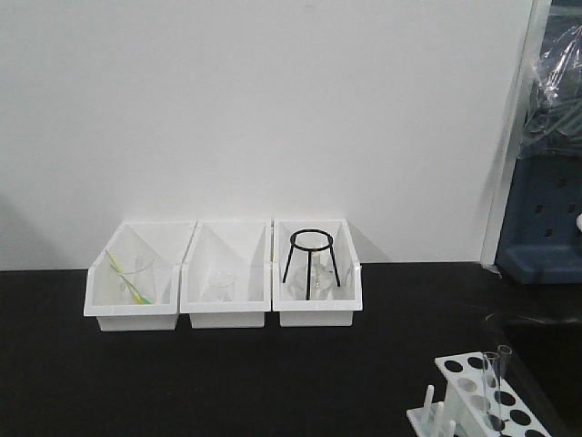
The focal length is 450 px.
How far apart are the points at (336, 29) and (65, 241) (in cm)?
70.4
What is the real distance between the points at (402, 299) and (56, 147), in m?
0.742
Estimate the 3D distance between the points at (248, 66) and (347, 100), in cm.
19.6
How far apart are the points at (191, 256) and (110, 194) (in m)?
0.245
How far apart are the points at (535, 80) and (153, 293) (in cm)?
81.7
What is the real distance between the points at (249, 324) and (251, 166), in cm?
31.2
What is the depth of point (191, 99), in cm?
84.2
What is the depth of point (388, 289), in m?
0.905
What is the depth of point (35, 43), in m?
0.792
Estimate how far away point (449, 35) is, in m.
0.814
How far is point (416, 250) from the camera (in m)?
0.988
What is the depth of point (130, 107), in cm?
85.3
